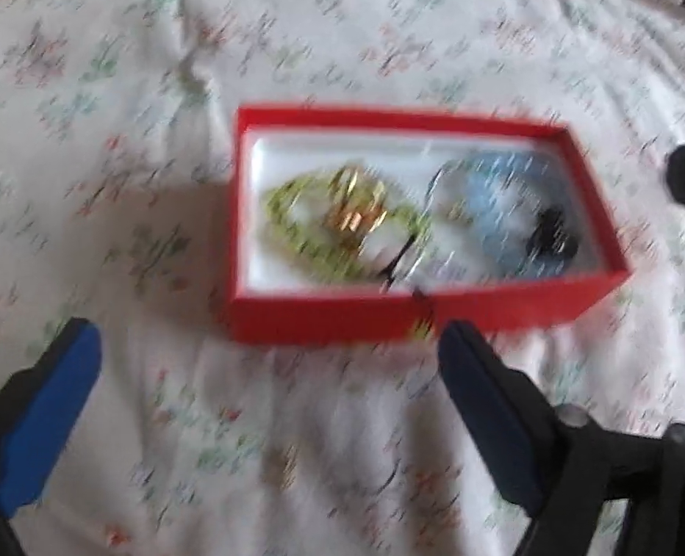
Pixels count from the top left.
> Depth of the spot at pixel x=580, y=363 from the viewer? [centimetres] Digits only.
21.5
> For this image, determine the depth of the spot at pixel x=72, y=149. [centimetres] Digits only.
21.4
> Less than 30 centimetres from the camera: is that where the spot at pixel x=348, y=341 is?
yes
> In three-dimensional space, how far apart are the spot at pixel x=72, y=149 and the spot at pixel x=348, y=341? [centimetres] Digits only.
18.3
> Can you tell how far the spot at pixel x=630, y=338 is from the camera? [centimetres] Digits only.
22.1
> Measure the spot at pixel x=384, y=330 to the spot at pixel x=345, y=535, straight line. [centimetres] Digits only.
8.9
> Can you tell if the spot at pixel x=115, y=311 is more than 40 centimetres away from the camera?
no
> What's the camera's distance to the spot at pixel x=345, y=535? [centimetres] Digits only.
16.6
